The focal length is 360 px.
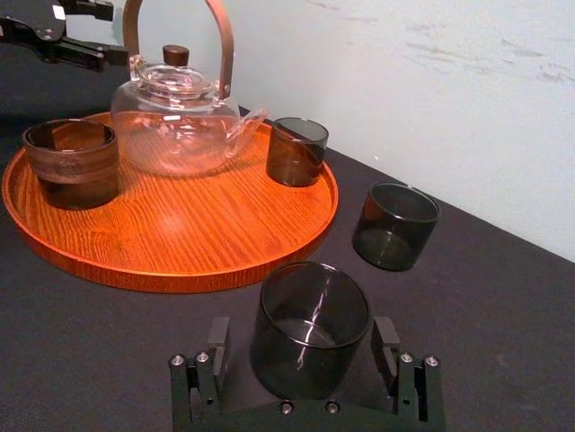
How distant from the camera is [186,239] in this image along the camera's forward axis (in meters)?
0.309

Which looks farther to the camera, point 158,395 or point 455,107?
point 455,107

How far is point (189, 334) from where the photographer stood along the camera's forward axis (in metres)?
0.239

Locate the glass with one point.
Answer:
[312,310]

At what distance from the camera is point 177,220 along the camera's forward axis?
1.078ft

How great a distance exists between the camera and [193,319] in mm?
249

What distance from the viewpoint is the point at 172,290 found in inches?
10.28

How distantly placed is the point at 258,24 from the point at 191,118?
0.918 ft

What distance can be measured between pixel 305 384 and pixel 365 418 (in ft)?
0.275

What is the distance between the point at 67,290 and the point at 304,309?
0.169 meters

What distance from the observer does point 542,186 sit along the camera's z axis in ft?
1.272

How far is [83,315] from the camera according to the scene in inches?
9.30

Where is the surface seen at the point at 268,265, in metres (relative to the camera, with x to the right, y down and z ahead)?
(-0.017, 0.035, 0.283)

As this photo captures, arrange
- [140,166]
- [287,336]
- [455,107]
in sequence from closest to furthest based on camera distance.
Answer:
[287,336] < [140,166] < [455,107]

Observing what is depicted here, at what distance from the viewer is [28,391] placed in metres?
0.193

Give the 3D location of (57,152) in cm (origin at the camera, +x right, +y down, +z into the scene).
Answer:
(-18.2, -5.4, 27.6)

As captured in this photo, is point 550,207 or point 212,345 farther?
point 550,207

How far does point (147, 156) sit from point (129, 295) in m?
0.164
